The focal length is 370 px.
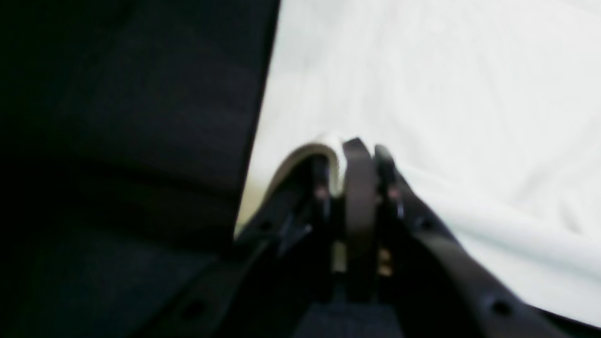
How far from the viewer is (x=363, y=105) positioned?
0.24 m

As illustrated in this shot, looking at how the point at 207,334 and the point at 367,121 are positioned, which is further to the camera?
the point at 367,121

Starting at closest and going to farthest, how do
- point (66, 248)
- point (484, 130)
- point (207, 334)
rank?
point (207, 334) → point (66, 248) → point (484, 130)

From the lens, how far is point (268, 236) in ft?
0.27

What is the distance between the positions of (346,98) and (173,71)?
0.10 meters

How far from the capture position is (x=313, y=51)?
24.3cm

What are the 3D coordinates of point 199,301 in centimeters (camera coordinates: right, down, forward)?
(-1.7, 2.3, 6.7)

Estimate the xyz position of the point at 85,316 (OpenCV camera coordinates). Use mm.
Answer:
(-98, 69, 183)

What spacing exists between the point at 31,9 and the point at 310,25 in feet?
0.49

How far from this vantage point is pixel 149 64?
220mm

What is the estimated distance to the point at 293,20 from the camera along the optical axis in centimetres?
24.5

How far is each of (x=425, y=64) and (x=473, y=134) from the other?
0.197 ft

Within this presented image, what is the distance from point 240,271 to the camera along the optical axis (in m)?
0.07

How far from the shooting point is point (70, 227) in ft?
0.63

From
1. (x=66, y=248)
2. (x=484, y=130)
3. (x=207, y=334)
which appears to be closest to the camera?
(x=207, y=334)

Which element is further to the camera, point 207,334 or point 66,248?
point 66,248

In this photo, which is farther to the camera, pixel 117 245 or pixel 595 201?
pixel 595 201

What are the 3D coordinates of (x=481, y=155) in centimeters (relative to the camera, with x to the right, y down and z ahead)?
(12.7, -1.0, 24.8)

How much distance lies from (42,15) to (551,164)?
334mm

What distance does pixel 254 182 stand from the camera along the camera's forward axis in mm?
213

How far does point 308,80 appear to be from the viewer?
23.6 centimetres

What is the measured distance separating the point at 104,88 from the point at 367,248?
178 mm

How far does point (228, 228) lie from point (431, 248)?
0.480 feet
